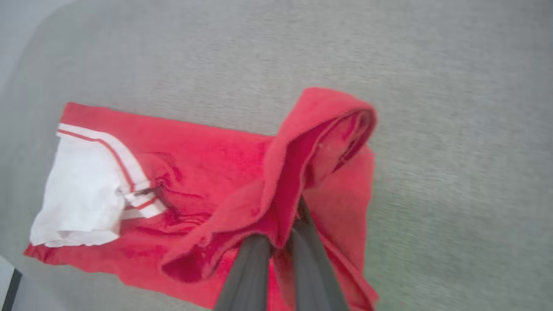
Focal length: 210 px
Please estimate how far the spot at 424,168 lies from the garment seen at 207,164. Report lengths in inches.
Approx. 6.6 inches
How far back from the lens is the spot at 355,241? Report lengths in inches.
Approx. 5.8 inches
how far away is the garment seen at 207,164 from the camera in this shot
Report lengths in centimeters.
Approx. 18.3 centimeters
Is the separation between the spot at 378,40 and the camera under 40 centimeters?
Yes
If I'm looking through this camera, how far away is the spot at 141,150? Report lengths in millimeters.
Approx. 202 millimeters
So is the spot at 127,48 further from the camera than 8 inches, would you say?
Yes
